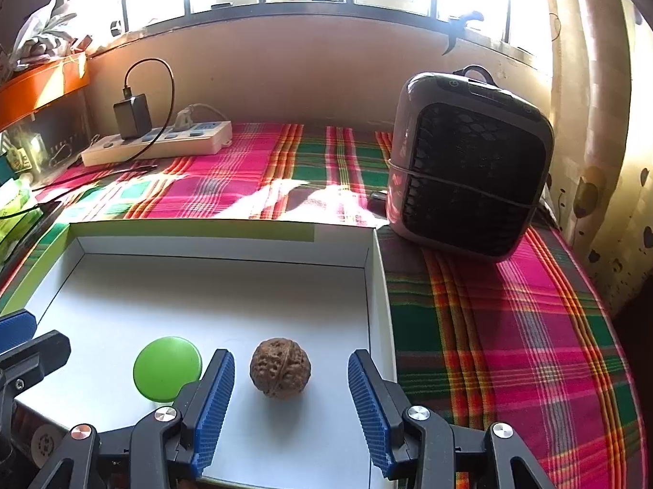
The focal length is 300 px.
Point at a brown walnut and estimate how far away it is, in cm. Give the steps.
Location: (280, 367)
Edge pixels: (249, 368), (311, 368)
Span in the image = 311 - 249 = 62 px
Physical span ≈ 2.8 cm
Depth = focal length · physical span / span in the image = 300 · 2.8 / 62 = 13.5 cm
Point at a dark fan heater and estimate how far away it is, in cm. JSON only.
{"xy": [468, 167], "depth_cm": 15.3}
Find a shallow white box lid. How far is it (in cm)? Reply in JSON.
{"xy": [218, 244], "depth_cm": 19.6}
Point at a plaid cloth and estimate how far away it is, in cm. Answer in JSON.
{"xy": [507, 320], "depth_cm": 16.7}
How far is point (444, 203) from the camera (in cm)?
17.7
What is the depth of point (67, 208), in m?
0.285
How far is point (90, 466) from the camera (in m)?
0.052
